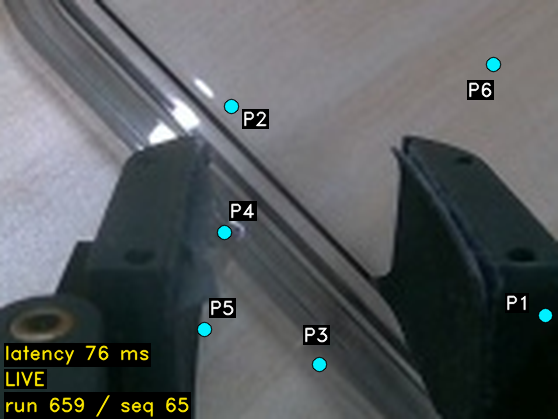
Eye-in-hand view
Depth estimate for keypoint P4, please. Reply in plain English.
117 mm, roughly.

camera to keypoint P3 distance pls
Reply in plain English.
It's 114 mm away.

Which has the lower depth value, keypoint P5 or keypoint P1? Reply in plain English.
Keypoint P1 is the nearer one.

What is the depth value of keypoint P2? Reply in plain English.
Maybe 124 mm.

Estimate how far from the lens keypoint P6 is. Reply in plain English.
145 mm from the camera.

